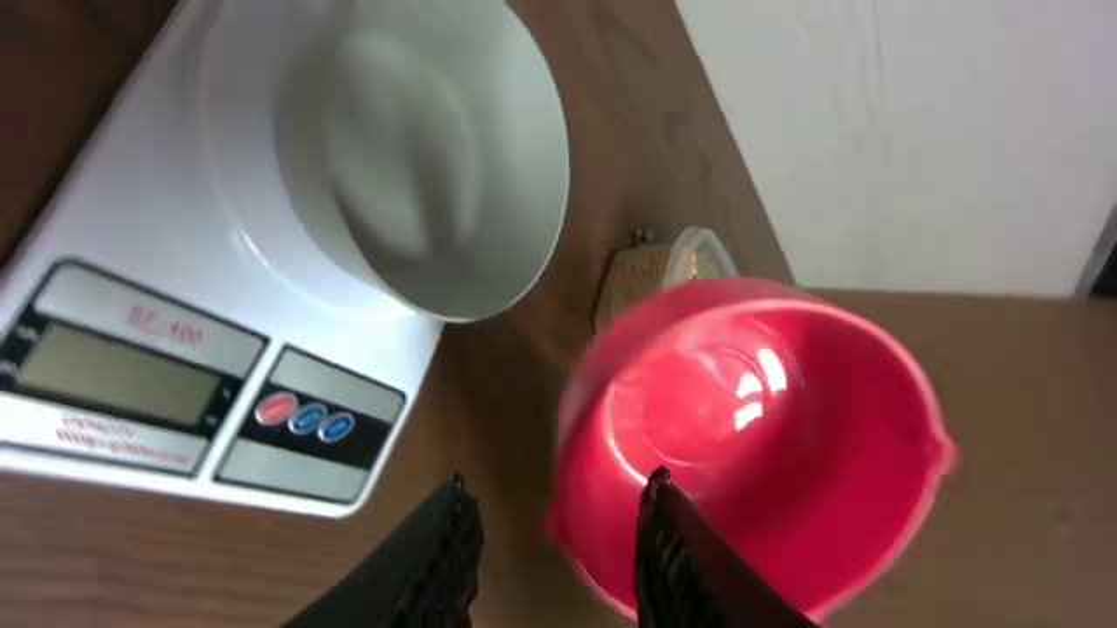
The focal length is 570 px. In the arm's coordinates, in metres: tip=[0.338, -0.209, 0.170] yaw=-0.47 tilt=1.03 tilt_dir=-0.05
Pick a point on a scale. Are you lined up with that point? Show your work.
Scale: at (215, 358)
Where the gripper would land if it went straight down: (147, 385)
Offset right in the image ≈ 0.020 m
Offset up in the image ≈ 0.007 m
Image right, in the arm's axes = (cos(yaw), sin(yaw)) = (cos(-0.47), sin(-0.47)) = (0.892, -0.453)
Image up, in the arm's axes = (-sin(yaw), cos(yaw)) = (0.453, 0.892)
Move = offset right · image right + offset up · image up = 0.020 · (0.892, -0.453) + 0.007 · (0.453, 0.892) = (0.021, -0.003) m
New position = tip + move = (0.338, -0.209) + (0.021, -0.003) = (0.359, -0.212) m
Distance to move = √(0.021² + (-0.003)²) = 0.021 m
Lined up (within 0.02 m)? 0.021 ≥ 0.02, so no
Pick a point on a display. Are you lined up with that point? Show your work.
Display: at (79, 365)
Where the gripper would land if it went straight down: (147, 385)
Offset right in the image ≈ -0.017 m
Offset up in the image ≈ 0.009 m
Image right, in the arm's axes = (cos(yaw), sin(yaw)) = (cos(-0.47), sin(-0.47)) = (0.892, -0.453)
Image up, in the arm's axes = (-sin(yaw), cos(yaw)) = (0.453, 0.892)
Move = offset right · image right + offset up · image up = -0.017 · (0.892, -0.453) + 0.009 · (0.453, 0.892) = (-0.011, 0.016) m
New position = tip + move = (0.338, -0.209) + (-0.011, 0.016) = (0.327, -0.193) m
Distance to move = √((-0.011)² + 0.016²) = 0.019 m
Lined up (within 0.02 m)? 0.019 < 0.02, so yes
